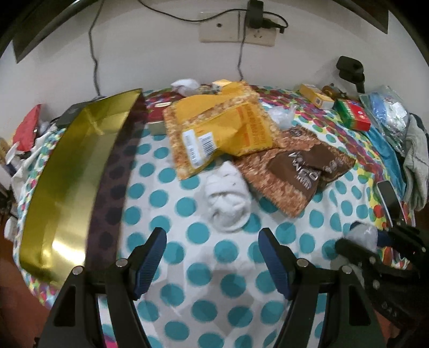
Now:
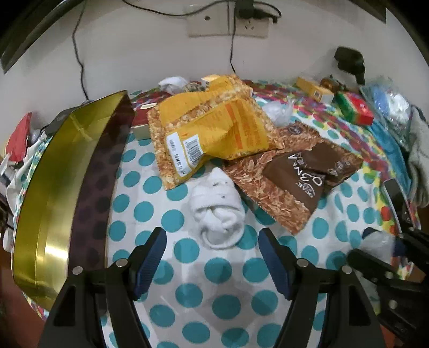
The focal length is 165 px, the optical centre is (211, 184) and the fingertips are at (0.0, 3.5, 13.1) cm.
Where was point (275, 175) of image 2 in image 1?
[277, 169]
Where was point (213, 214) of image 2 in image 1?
[224, 199]
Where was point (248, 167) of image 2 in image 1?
[254, 162]
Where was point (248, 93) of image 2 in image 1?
[256, 98]
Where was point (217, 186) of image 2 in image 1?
[228, 176]
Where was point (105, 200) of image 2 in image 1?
[120, 188]
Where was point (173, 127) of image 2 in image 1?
[190, 124]
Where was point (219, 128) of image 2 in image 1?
[230, 127]
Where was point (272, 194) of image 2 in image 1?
[275, 185]
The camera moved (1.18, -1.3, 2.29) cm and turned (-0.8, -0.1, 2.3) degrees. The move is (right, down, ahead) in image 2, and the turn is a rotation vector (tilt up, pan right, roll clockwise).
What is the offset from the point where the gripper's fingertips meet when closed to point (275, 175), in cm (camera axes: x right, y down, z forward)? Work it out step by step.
In image 1: (277, 169)
Lens distortion: small
Corrected for the turn = (277, 169) rotated by (0.8, 0.1, -2.3) degrees = (277, 164)
Disparity in y = 164 - 175 = -11 px
Pixels from centre = 164 - 184 = -20 px
Depth = (focal length * move down - pixels from centre * move ahead) / disparity = (165 * (-1.3) - (-20) * 2.29) / (-11) = (-214.5 - (-45.8)) / (-11) = -168.7 / (-11) = 15.3 cm
Right of the camera ~ 6.2 cm
Down from the camera ~ -0.8 cm
From the fingertips = (right, down, depth) - fingertips = (6.2, -0.8, 15.3) - (0.0, 3.5, 13.1) = (6.2, -4.3, 2.2) cm
Would closing now pinch that exact spot? no
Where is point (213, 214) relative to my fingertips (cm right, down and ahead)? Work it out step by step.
In image 1: (224, 199)
Lens distortion: small
Corrected for the turn = (224, 199) rotated by (0.8, 0.1, -2.3) degrees = (225, 196)
Disparity in y = 196 - 214 = -18 px
Pixels from centre = 196 - 184 = 12 px
Depth = (focal length * move down - pixels from centre * move ahead) / disparity = (165 * (-1.3) - 12 * 2.29) / (-18) = (-214.5 - 27.48) / (-18) = -241.98 / (-18) = 13.4 cm
Right of the camera = (x - centre x) * depth / focal length = (213 - 211) * 13.4 / 165 = 0.2 cm
Down from the camera = (y - centre y) * depth / focal length = (214 - 184) * 13.4 / 165 = 2.4 cm
From the fingertips = (right, down, depth) - fingertips = (0.2, 2.4, 13.4) - (0.0, 3.5, 13.1) = (0.2, -1.1, 0.3) cm
Would closing now pinch that exact spot? maybe
